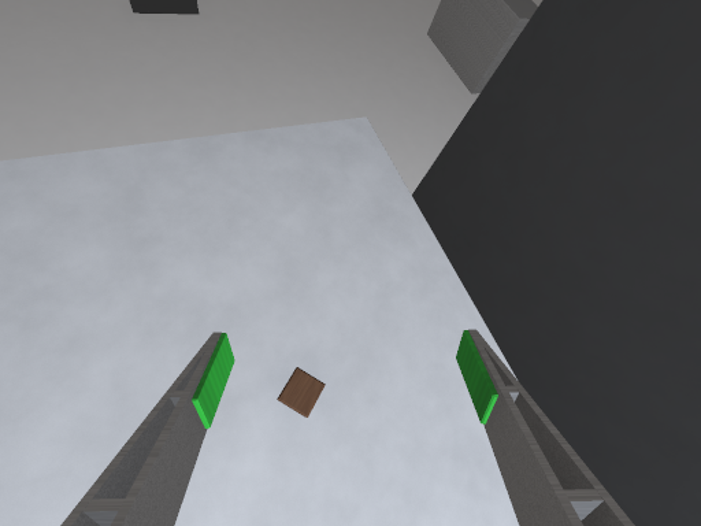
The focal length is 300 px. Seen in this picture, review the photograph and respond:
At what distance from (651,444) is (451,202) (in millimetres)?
573

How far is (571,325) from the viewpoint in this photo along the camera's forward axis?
566mm

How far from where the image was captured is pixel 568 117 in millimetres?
475

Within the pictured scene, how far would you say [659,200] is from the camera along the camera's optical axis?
16.06 inches

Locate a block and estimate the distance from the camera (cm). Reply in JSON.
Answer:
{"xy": [301, 392], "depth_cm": 28.4}

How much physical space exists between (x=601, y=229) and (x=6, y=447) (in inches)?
29.15

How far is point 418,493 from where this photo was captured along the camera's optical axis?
11.82 inches

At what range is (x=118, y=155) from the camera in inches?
14.80

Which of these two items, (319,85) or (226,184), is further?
(319,85)

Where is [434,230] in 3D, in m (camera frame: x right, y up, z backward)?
(0.233, 0.089, -0.842)

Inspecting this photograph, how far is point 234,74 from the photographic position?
55.37 inches

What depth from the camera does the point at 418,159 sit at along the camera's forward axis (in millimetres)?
1458

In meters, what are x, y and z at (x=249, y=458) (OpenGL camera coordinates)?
(-0.093, -0.180, -0.280)

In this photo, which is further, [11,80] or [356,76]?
[356,76]

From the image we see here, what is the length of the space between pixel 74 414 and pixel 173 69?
154.6cm

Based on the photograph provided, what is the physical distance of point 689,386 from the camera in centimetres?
43.5

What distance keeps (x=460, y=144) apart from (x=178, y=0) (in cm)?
163.2

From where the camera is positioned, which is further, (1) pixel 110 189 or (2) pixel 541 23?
(2) pixel 541 23
